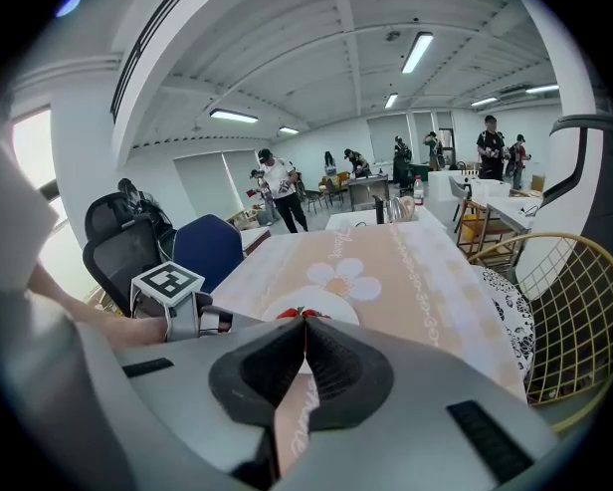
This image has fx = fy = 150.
Prompt: Is the distance from the camera to point (287, 128) smaller than the distance from the camera to the plate at (333, 310)?
Response: No

Prompt: Is the distance from the camera to point (173, 283) smaller than the distance from the camera to point (275, 242)?
Response: Yes

Prompt: Is the distance from the camera to point (294, 292) smaller than the distance from the camera to point (354, 241)?
Response: Yes

